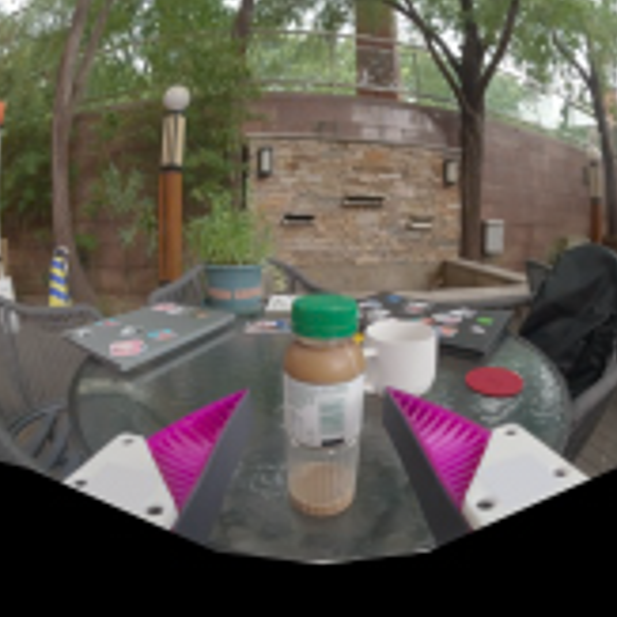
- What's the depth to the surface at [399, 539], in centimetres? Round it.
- I'd estimate 18 cm.
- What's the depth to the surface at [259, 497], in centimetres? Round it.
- I'd estimate 23 cm.
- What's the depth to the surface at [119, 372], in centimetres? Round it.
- I'd estimate 42 cm.
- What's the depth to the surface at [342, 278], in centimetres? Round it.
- I'd estimate 348 cm.
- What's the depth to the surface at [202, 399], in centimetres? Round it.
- I'd estimate 38 cm.
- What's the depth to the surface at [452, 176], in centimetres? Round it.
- I'd estimate 340 cm.
